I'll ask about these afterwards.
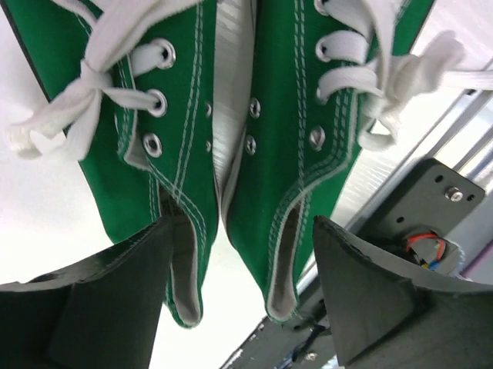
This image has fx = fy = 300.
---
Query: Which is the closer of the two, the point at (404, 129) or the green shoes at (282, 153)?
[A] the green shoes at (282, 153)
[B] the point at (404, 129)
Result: [A] the green shoes at (282, 153)
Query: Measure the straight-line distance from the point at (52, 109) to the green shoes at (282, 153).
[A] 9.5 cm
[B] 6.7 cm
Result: [A] 9.5 cm
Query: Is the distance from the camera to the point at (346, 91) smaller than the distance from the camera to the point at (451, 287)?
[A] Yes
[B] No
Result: [B] No
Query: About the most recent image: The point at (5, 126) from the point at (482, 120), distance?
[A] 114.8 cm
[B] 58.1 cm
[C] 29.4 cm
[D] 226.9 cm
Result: [C] 29.4 cm
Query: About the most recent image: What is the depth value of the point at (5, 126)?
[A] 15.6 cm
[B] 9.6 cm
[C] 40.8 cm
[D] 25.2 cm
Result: [A] 15.6 cm
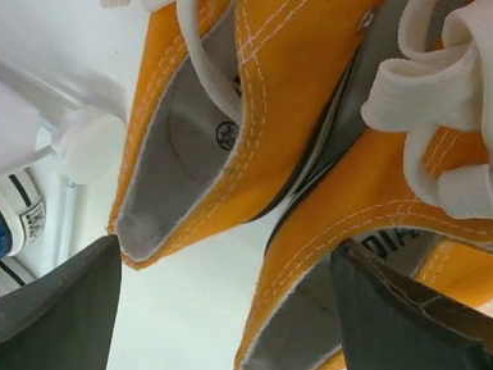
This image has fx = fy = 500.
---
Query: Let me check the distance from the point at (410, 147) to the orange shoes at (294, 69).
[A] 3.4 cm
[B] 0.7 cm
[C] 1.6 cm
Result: [A] 3.4 cm
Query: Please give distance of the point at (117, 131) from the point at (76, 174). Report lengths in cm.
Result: 2.7 cm
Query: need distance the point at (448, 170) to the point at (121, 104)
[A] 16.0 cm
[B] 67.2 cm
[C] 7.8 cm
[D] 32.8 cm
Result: [A] 16.0 cm
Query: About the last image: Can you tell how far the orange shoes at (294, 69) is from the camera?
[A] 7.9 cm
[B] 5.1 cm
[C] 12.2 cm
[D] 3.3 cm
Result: [C] 12.2 cm
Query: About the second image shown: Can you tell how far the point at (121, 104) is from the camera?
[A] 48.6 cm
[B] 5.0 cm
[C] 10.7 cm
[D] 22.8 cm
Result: [D] 22.8 cm
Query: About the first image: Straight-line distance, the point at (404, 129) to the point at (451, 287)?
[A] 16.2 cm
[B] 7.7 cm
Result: [A] 16.2 cm
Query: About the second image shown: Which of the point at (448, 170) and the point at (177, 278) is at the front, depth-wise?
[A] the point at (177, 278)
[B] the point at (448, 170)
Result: [B] the point at (448, 170)
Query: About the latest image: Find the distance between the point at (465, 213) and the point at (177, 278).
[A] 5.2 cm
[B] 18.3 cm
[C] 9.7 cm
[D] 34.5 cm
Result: [B] 18.3 cm
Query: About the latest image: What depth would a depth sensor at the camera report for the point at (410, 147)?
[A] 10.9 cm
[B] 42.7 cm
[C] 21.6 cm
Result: [A] 10.9 cm
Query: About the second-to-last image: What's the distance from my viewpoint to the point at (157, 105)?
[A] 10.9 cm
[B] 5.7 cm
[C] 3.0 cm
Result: [A] 10.9 cm
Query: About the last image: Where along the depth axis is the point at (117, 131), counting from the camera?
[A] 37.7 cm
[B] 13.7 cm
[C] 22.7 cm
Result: [C] 22.7 cm
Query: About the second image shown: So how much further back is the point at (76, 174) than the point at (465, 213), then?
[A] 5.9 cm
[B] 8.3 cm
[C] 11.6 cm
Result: [C] 11.6 cm
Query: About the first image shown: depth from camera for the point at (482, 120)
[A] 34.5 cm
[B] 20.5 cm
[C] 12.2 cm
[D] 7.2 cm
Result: [B] 20.5 cm
